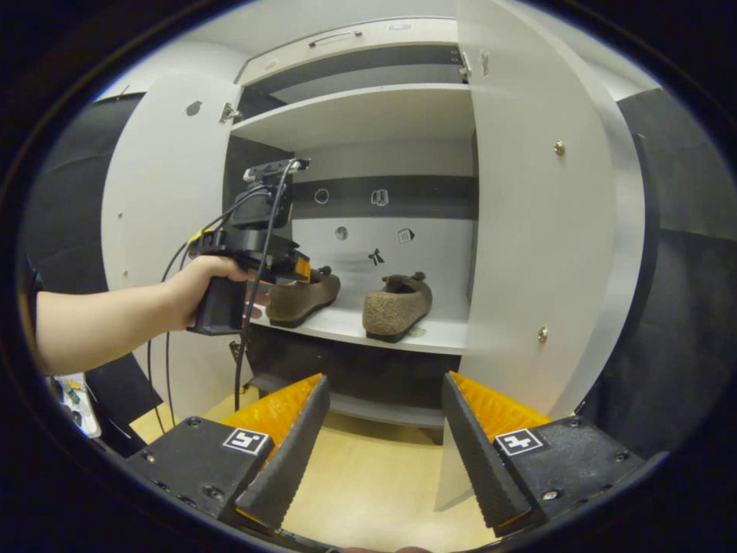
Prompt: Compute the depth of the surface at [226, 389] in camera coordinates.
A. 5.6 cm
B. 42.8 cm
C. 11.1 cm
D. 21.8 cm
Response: B. 42.8 cm

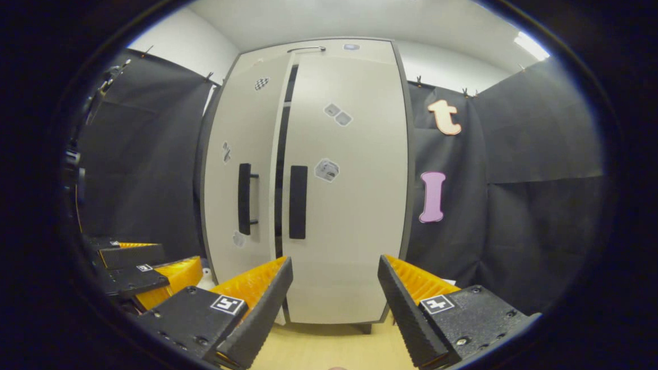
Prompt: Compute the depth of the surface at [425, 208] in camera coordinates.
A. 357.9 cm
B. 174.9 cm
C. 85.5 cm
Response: C. 85.5 cm

